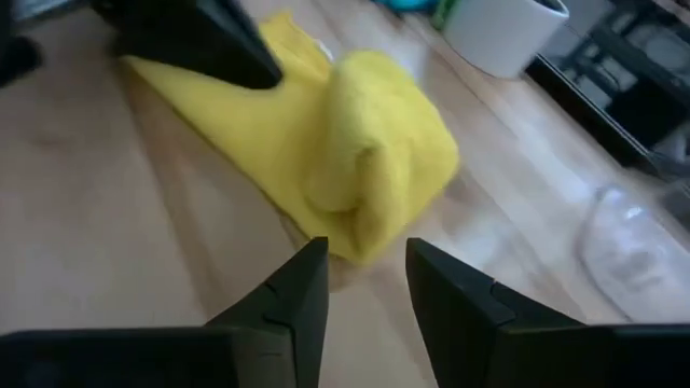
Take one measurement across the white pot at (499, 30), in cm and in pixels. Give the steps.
Real span ≈ 9.5 cm
Edges: (446, 39), (548, 39)
Span in pixels = 548 - 446 = 102 px
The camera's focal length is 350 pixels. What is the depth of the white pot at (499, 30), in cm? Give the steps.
Depth = focal length × real span / span in pixels = 350 × 9.5 / 102 = 32.6 cm
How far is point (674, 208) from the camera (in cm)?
32.6
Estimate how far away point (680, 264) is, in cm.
27.6
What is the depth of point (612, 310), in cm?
21.4
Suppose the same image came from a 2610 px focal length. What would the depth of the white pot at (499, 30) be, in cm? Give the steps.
Depth = focal length × real span / span in pixels = 2610 × 9.5 / 102 = 243.1 cm
